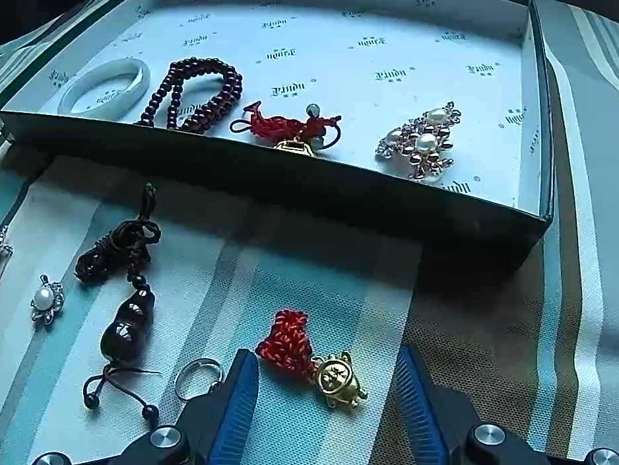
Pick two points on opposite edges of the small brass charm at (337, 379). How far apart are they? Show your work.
Real span ~ 1.7 cm
Edges: (327, 357), (348, 404)
Span in pixels = sqrt((348 - 327)**2 + (404 - 357)**2) = 51 px
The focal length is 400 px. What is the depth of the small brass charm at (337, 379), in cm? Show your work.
Depth = focal length * real span / span in pixels = 400 * 1.7 / 51 = 13.3 cm
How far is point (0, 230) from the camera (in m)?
0.177
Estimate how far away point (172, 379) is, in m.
0.133
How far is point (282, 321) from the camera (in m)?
0.134
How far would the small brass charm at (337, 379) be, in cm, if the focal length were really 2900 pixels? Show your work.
Depth = focal length * real span / span in pixels = 2900 * 1.7 / 51 = 96.7 cm
